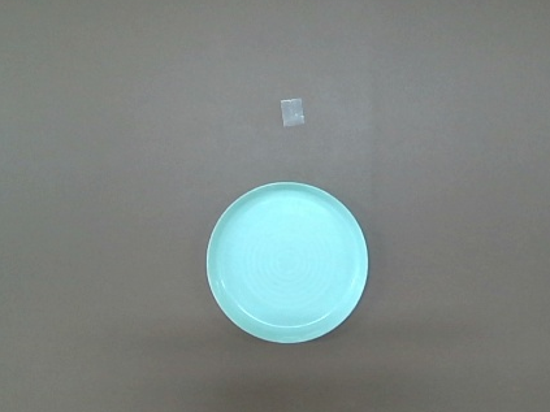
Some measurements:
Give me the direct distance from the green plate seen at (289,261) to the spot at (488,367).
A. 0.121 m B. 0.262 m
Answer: B.
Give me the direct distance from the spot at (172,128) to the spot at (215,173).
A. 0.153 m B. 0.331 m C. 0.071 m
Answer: C.
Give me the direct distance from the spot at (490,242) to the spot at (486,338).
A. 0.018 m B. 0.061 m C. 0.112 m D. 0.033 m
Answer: C.
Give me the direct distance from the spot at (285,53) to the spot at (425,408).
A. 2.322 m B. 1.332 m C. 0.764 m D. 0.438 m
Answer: D.
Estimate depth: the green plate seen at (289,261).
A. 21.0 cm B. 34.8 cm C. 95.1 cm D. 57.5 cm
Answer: D.
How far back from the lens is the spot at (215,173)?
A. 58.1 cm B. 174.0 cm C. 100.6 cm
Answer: A.
